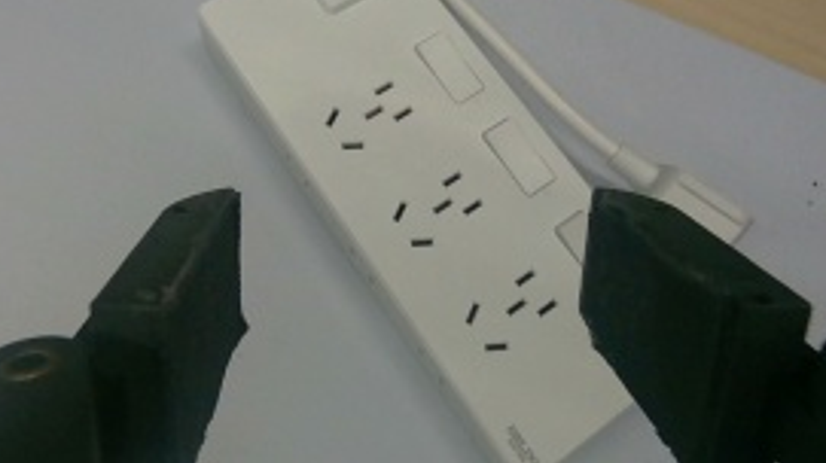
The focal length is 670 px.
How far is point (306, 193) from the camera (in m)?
0.26
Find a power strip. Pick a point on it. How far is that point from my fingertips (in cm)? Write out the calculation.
Where the fingertips would meet: pixel (404, 235), depth ≈ 11.2 cm
Power strip: pixel (449, 190), depth ≈ 24.2 cm
Ahead = object depth - fingertip depth = 24.2 - 11.2 = 13.0 cm
Right of the fingertips ≈ 2.7 cm
Down from the fingertips ≈ -0.9 cm
Distance = √(ahead² + right² + down²) = √(13.0² + 2.7² + (-0.9)²) = 13.3 cm
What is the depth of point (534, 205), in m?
0.24
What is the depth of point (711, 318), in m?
0.07
